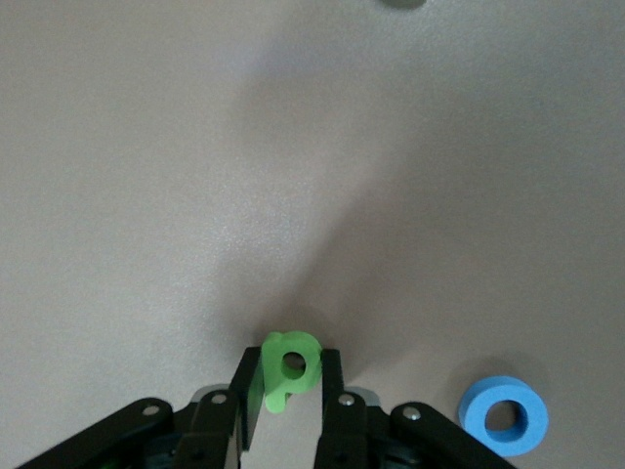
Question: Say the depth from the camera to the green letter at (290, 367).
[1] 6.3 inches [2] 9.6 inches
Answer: [1] 6.3 inches

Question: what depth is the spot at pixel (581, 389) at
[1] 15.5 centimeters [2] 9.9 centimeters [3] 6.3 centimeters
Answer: [1] 15.5 centimeters

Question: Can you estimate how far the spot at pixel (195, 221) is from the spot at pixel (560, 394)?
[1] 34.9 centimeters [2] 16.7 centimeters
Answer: [2] 16.7 centimeters

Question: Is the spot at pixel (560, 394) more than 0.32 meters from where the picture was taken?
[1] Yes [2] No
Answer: [2] No

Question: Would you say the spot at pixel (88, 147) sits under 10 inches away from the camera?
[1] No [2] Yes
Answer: [2] Yes

